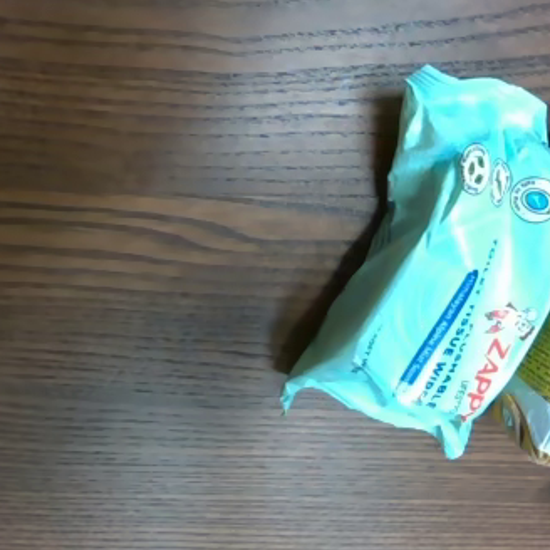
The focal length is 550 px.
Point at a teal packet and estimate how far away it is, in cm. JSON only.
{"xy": [497, 198], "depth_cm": 15.9}
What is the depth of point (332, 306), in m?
0.192
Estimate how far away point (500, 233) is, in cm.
16.3
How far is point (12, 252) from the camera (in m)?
0.185
